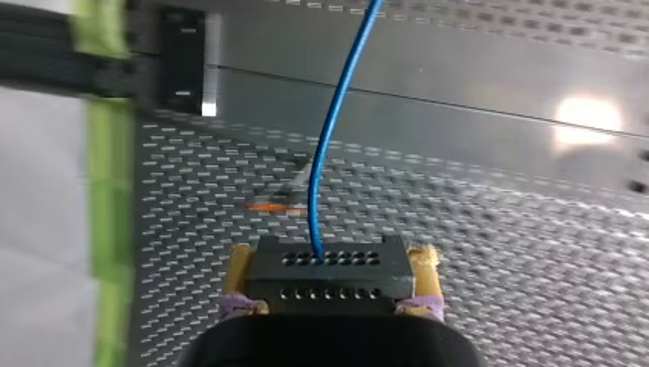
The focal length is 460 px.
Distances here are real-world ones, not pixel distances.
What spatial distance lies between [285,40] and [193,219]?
213mm

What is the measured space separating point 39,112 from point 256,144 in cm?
24.2

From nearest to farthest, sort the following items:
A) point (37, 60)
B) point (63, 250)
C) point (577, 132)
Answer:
1. point (577, 132)
2. point (37, 60)
3. point (63, 250)

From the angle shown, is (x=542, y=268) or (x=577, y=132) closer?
(x=577, y=132)

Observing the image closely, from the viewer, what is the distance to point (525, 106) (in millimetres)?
423

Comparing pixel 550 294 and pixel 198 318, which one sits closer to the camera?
pixel 550 294

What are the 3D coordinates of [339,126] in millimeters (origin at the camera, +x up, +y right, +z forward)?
(69, 12, 453)

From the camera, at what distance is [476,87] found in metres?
0.42

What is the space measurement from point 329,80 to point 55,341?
1.562 ft

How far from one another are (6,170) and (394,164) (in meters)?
0.43

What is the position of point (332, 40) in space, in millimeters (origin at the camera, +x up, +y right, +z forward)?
(146, 6, 432)

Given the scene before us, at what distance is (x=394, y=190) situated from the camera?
46.2 centimetres

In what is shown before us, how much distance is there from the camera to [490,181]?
1.461 ft

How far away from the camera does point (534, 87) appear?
41.8 centimetres

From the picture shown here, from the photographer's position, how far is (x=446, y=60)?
423 millimetres

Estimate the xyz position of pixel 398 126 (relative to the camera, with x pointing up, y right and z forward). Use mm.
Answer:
(68, 70, 445)

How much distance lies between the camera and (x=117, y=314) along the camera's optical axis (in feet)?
1.81

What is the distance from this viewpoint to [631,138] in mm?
417

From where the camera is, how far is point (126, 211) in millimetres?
513

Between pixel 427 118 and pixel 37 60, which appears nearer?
pixel 427 118

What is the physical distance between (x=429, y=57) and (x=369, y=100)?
0.07 meters

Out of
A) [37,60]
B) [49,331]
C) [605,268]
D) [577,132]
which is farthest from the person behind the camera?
[49,331]

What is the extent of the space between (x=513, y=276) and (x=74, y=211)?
482 millimetres
